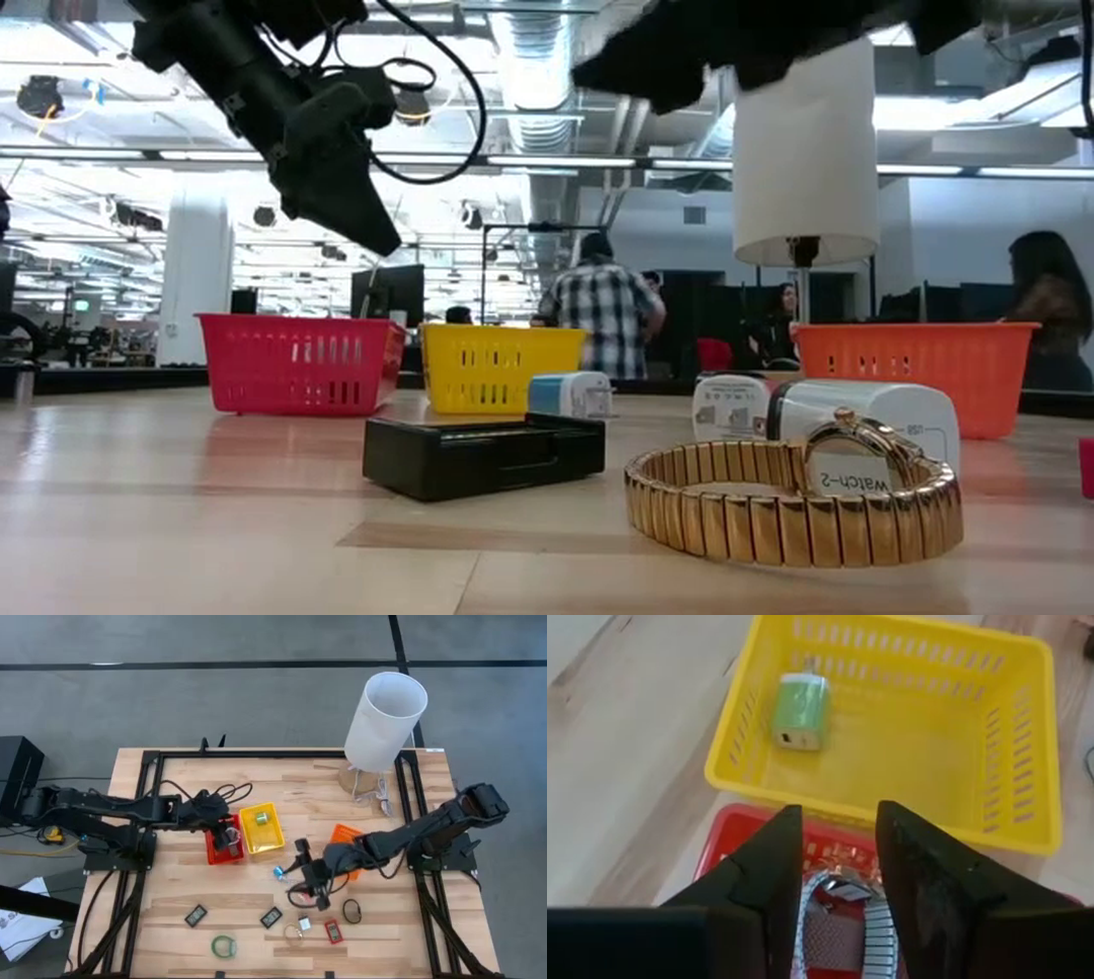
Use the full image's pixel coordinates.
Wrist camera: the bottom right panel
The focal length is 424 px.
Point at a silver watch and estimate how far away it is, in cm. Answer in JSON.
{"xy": [833, 909], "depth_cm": 19.7}
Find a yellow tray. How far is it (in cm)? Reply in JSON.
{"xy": [1021, 745], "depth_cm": 21.0}
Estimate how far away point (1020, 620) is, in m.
0.295
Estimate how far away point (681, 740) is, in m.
0.249
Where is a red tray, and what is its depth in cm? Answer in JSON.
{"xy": [733, 827], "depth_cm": 17.5}
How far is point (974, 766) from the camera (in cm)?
24.6
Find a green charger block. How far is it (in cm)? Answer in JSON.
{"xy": [801, 713], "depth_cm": 22.3}
